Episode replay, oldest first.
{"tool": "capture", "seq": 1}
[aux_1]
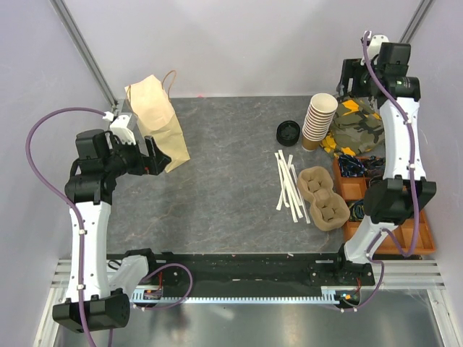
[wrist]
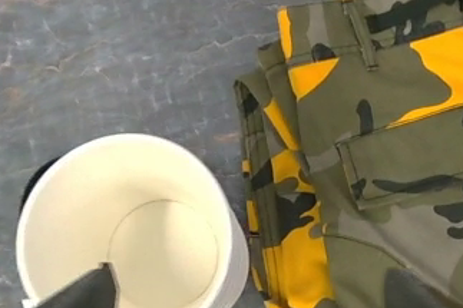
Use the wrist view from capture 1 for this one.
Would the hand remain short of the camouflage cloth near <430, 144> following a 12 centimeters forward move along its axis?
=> Yes
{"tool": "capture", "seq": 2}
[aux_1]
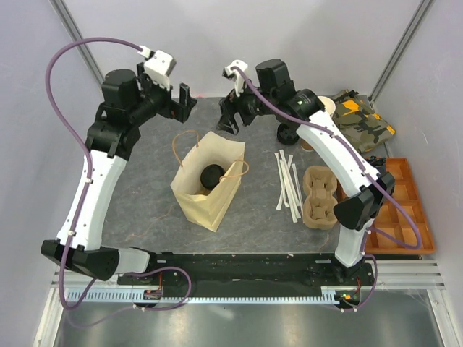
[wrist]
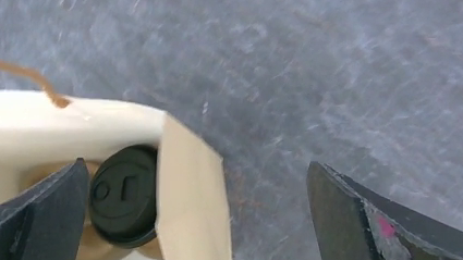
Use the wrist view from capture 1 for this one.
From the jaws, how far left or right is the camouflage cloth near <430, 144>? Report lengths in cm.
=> right by 13.8
